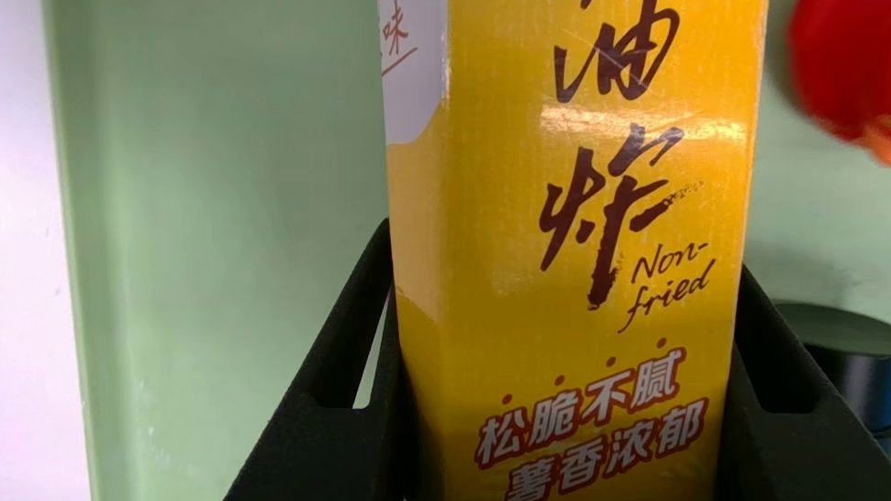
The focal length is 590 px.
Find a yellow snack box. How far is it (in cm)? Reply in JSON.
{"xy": [570, 27], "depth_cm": 6.8}
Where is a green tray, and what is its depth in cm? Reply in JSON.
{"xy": [222, 158], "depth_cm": 16.6}
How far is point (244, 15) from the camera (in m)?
0.156
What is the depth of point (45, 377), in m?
0.196
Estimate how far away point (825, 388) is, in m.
0.087
